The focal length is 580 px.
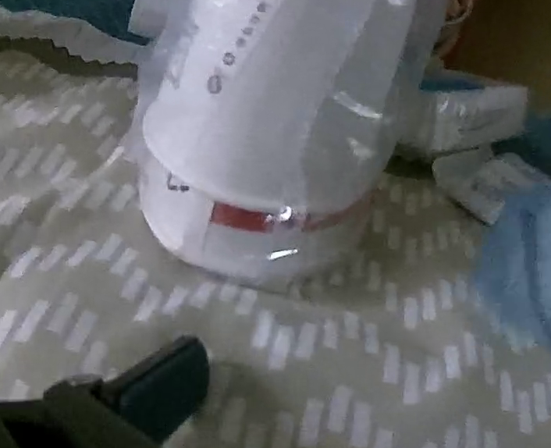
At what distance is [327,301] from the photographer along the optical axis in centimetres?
19.2

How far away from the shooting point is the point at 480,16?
45.9cm

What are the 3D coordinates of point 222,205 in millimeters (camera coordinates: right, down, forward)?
(-16, -5, 175)

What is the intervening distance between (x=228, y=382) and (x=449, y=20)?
0.308 meters

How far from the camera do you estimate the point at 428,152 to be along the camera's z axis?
258mm

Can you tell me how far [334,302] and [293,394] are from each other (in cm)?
4.3

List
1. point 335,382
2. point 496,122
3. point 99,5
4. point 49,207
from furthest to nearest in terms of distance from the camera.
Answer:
point 99,5
point 496,122
point 49,207
point 335,382

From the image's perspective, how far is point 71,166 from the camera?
20.8cm

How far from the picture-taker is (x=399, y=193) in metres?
0.257

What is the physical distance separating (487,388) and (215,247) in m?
0.099

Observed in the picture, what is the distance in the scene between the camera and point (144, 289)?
0.571 ft

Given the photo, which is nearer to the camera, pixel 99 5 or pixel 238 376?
pixel 238 376

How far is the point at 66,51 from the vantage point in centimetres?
27.9

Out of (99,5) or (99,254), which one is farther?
(99,5)

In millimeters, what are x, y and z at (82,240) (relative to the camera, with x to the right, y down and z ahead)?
(-63, 5, 182)

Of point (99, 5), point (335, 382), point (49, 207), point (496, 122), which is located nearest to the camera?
point (335, 382)

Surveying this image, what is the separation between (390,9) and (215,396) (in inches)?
4.59

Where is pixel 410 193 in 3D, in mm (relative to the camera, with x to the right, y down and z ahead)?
(61, -14, 259)

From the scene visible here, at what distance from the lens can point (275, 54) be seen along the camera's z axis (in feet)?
0.500

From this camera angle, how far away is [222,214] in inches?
6.92

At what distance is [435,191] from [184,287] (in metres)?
0.140

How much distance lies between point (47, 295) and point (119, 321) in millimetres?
23

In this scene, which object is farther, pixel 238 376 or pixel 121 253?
pixel 121 253
